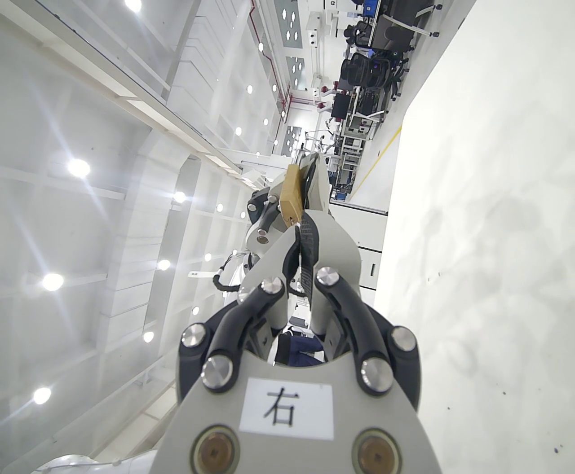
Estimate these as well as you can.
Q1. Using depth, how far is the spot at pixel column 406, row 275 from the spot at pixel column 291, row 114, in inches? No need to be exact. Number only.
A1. 282

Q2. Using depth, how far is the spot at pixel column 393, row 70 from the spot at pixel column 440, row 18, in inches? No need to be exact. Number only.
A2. 67

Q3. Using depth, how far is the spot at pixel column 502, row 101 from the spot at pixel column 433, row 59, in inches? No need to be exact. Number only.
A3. 124

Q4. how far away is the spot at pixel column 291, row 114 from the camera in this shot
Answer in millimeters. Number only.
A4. 6564

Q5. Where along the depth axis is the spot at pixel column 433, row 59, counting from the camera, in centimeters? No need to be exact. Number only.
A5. 234

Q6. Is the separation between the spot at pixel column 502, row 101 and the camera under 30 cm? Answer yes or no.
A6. Yes

